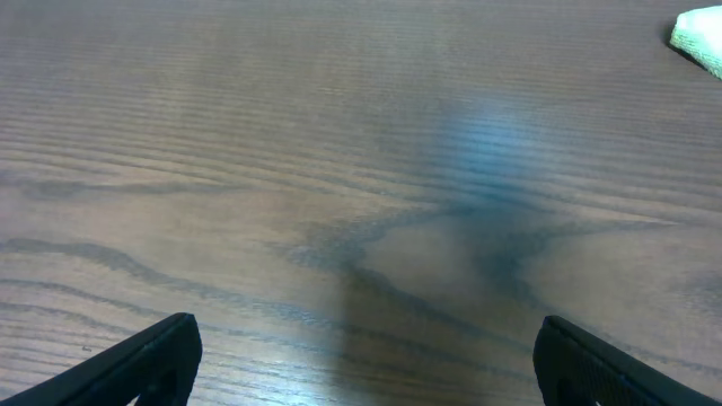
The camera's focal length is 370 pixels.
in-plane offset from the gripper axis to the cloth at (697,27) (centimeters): right 22.0; up 7.1
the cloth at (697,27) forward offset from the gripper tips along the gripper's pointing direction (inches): 7.7
